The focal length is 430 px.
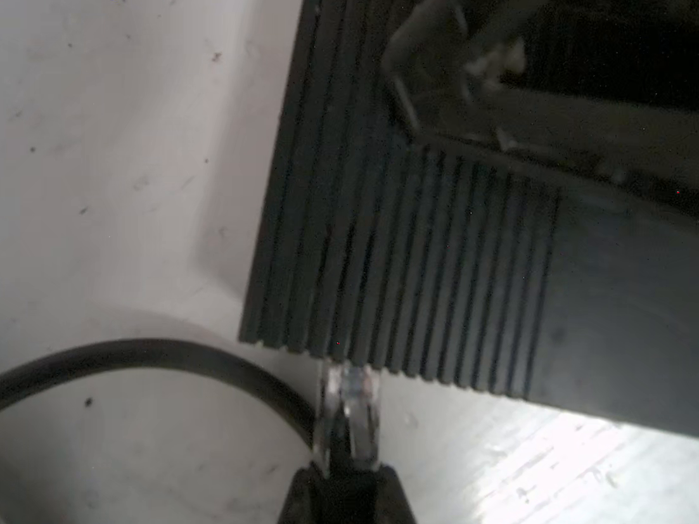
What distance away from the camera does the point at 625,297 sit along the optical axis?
0.078 m

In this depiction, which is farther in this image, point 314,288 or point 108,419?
point 108,419

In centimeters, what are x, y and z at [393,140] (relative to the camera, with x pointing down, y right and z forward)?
(-2.0, 0.8, 7.4)

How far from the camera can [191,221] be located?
0.099m

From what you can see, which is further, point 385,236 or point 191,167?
point 191,167

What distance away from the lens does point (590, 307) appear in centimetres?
7.8

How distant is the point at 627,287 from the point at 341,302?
0.052m

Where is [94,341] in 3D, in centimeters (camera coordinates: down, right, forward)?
(1.7, -6.0, 9.9)

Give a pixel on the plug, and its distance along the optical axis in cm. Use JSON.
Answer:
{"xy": [352, 407], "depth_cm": 8.4}

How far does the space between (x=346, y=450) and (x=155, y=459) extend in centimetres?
4.7

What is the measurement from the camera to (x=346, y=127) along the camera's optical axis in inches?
2.94

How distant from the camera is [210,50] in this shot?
0.099m

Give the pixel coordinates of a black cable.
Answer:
(0, 388)

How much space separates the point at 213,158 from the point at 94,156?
2.9cm

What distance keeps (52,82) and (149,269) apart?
0.159 feet

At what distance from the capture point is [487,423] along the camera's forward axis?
10.0cm

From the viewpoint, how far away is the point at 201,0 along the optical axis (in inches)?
3.88

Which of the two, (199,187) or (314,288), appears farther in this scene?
(199,187)

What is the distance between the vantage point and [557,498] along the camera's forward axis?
10.0cm
